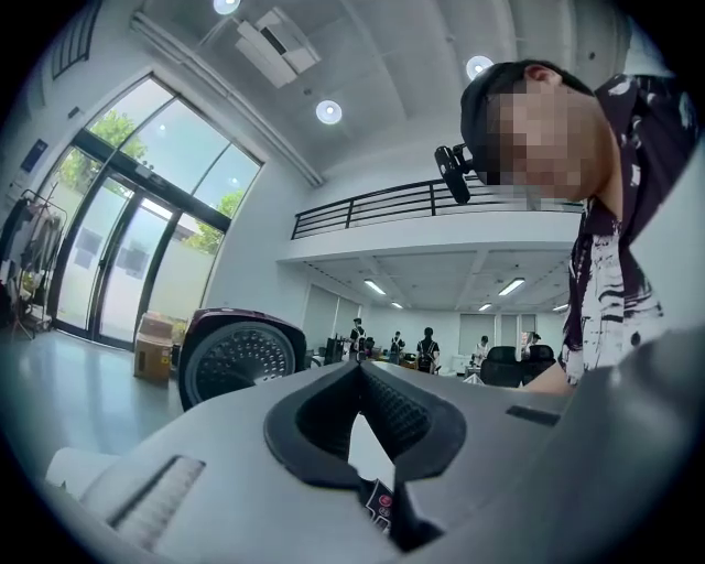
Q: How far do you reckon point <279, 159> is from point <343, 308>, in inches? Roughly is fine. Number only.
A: 199
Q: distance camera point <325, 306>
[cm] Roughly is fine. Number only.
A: 519
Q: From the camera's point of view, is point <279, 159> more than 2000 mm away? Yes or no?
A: Yes.
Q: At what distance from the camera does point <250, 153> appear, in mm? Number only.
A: 2951
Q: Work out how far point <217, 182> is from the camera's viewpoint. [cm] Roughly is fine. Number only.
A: 249
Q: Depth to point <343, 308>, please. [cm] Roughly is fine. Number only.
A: 601
